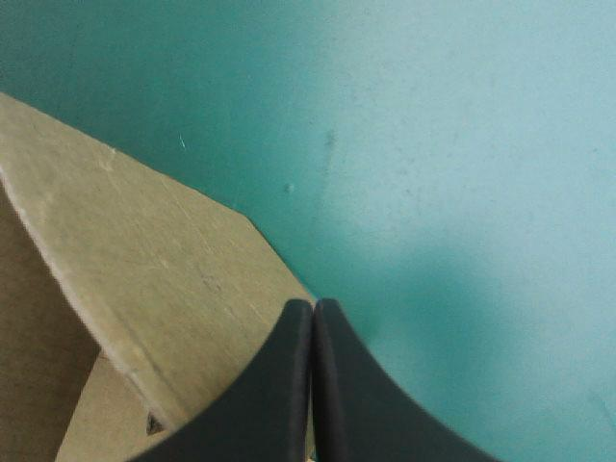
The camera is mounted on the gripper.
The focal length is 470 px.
depth check: pixel (544, 191) beyond pixel (286, 411)? Yes or no? Answer: yes
What's the camera depth reading for pixel (149, 64)? Reply in plain English. Answer: The camera sees pixel (149, 64) at a depth of 31.0 cm.
How far off is pixel (213, 429) from whoever took this picture? Reply in plain English. Answer: The distance from the camera to pixel (213, 429) comes out to 6.6 cm.
What's the depth of pixel (478, 236) in this frame? Reply in plain English. Answer: Pixel (478, 236) sits 24.6 cm from the camera.
If I'm looking through this camera, how far away is pixel (484, 35)? Reply in plain English. Answer: The z-distance from the camera to pixel (484, 35) is 25.5 cm.
How far does pixel (588, 413) lie from the point of view of this shot? Reply in plain English. Answer: Pixel (588, 413) sits 22.5 cm from the camera.
